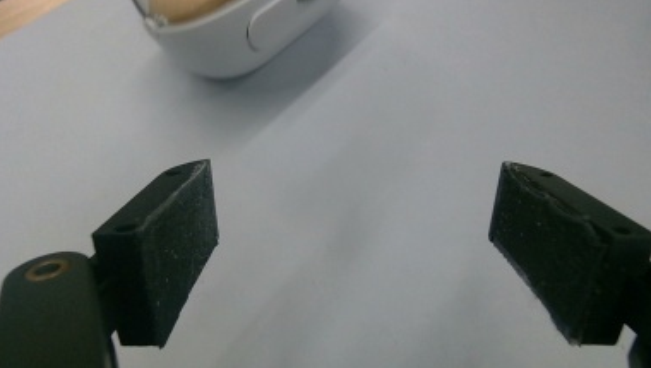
Give me the depth of point (177, 4). Give it in mm. Digits only.
176
Taking depth into account, what's the distance between point (215, 28) and the bowl at (242, 33) (mm)? Digits only.
13
Estimate the camera's range to the bowl at (242, 33). Give it in mm. Digits only.
179
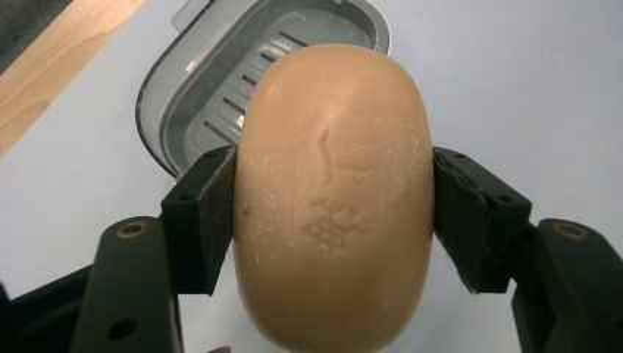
Give me the depth of the tan soap bar at (334, 199). Give it in mm. Digits only.
76
Taking depth into account, what's the distance between the tan soap bar at (334, 199) and point (299, 202) (mm)? Digits only.
8
Estimate the camera's range to point (299, 202). Give it in mm. Digits only.
76
